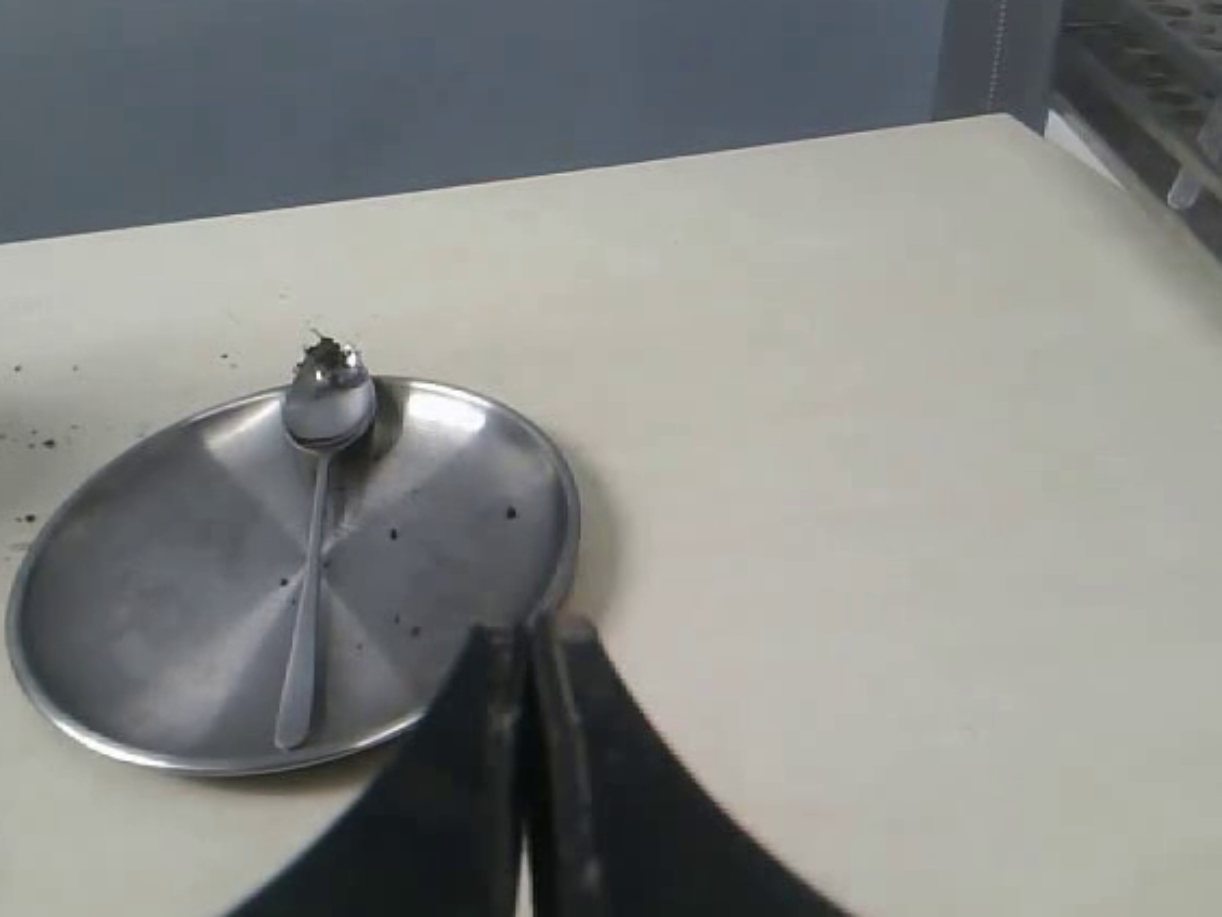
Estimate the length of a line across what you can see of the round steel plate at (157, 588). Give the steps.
Actual size ≈ 20.3 cm
Opposite edges: (15, 670), (572, 484)
Size in the image = sqrt((572 - 15)^2 + (670 - 484)^2) = 587 px
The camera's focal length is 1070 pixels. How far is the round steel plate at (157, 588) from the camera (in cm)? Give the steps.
Depth = focal length * actual size / size in the image = 1070 * 20.3 / 587 = 37.0 cm
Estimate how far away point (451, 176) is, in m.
0.911
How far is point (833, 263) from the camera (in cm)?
56.5
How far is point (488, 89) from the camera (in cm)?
87.4
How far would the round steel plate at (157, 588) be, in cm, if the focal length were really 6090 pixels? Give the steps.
Depth = focal length * actual size / size in the image = 6090 * 20.3 / 587 = 210.6 cm
